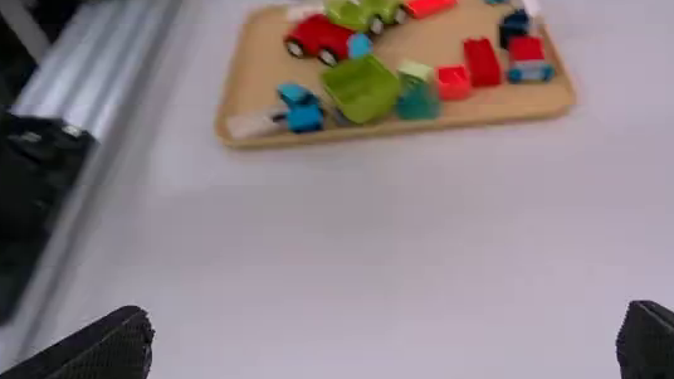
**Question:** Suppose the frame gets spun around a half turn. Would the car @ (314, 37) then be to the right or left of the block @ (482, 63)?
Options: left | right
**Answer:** right

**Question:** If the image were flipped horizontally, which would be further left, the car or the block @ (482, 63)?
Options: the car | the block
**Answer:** the block

